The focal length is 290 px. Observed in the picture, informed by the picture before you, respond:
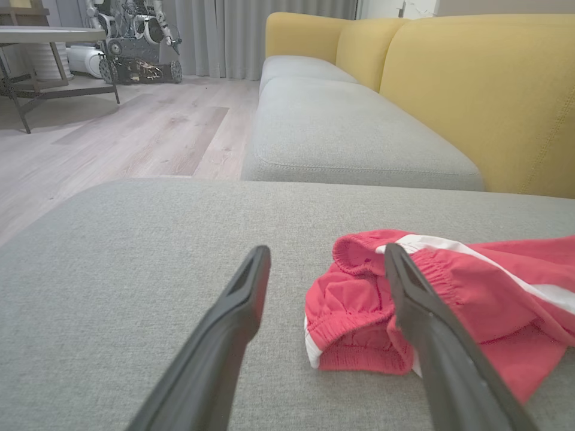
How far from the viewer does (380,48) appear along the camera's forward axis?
1.495 m

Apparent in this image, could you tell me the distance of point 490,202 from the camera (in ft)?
1.329

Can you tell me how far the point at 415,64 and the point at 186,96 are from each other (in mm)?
2003

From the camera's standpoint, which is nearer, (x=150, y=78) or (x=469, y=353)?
(x=469, y=353)

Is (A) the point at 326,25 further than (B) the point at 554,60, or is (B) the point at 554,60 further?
(A) the point at 326,25

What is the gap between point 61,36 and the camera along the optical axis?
5.509 feet

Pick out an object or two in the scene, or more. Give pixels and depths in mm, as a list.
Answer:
- garment (480, 299): 155 mm
- yellow backrest (529, 90): 565 mm

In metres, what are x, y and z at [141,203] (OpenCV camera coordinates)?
(-0.177, -0.014, 0.380)

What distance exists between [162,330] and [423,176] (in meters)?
0.574

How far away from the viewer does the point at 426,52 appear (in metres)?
1.025

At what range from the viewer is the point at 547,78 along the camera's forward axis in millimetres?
526

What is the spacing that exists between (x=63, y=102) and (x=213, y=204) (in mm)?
2416

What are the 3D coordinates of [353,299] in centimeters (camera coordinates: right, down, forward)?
(4.6, 5.8, 19.6)

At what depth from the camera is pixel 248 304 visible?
0.268 feet

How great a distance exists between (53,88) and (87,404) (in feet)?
10.936

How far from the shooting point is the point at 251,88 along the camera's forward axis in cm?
309.3

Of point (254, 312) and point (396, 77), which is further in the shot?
point (396, 77)

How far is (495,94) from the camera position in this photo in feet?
2.188
